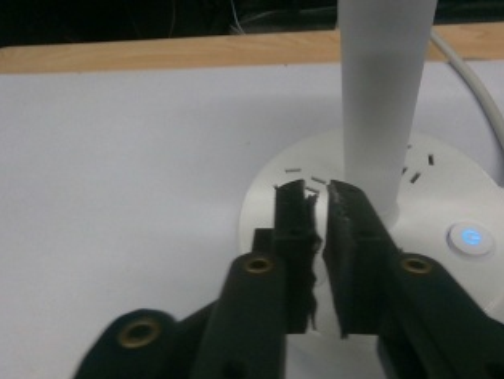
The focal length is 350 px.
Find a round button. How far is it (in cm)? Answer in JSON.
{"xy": [471, 238], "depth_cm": 13.5}
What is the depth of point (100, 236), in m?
0.198
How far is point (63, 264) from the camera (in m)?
0.189
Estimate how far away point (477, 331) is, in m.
0.053
